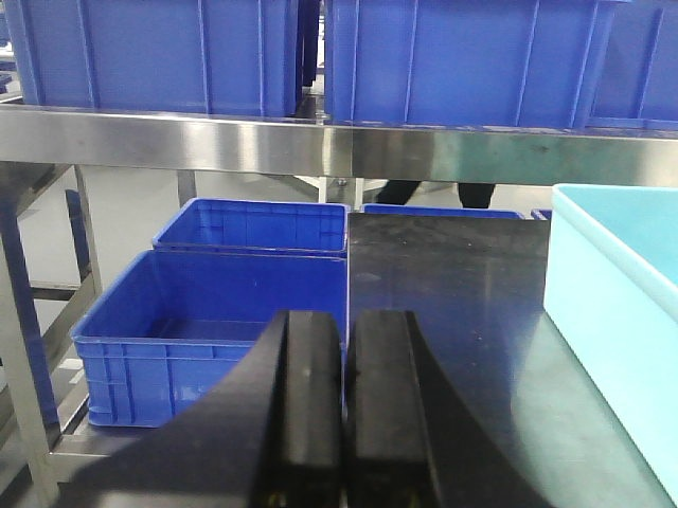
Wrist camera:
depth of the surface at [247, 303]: 104 cm
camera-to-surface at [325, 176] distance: 58 cm
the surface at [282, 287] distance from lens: 103 cm
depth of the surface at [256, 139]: 57 cm
